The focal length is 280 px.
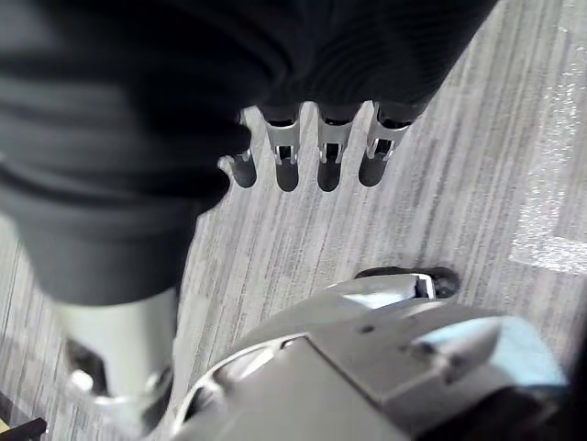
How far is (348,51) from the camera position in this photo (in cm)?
6.7

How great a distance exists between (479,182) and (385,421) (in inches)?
21.52

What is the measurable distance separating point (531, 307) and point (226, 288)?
0.607m

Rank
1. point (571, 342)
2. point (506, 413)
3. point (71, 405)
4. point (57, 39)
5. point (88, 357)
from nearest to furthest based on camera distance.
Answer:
point (57, 39) → point (88, 357) → point (506, 413) → point (571, 342) → point (71, 405)

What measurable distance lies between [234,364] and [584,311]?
602 mm

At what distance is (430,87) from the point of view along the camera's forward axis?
0.273 ft

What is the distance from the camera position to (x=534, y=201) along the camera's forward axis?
1.554ft

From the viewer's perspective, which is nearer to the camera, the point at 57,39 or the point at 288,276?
the point at 57,39

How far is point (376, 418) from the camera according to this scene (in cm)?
8.7

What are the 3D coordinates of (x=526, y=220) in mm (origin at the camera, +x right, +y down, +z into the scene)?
(416, -18, 477)

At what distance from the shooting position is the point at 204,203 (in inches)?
2.42

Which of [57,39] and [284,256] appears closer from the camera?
[57,39]

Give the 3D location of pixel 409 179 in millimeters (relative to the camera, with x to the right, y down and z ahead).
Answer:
(244, -102, 548)

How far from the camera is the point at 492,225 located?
0.494 m

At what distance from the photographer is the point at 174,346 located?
0.729 metres

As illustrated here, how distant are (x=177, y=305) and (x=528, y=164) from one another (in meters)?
0.621

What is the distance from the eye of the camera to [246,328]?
25.78 inches

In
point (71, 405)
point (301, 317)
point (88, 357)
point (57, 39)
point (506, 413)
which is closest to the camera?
point (57, 39)

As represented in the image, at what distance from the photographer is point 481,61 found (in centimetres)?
51.1

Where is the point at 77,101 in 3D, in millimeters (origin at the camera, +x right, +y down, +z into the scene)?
(-31, -19, 41)

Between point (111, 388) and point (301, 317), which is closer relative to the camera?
point (111, 388)

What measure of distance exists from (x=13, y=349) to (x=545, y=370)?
1.382 meters
